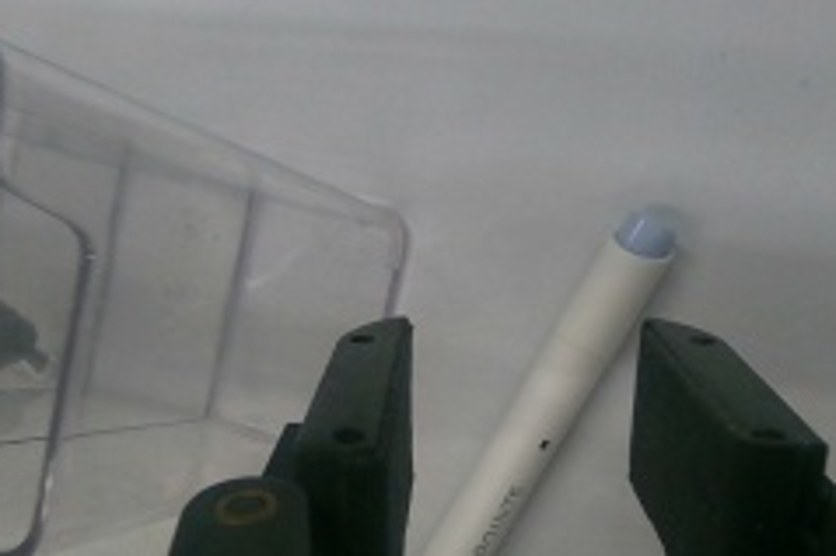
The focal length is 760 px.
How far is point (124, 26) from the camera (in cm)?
19.8
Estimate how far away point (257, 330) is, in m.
0.181
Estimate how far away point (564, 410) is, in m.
0.147
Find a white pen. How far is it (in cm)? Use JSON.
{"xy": [533, 438], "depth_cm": 14.7}
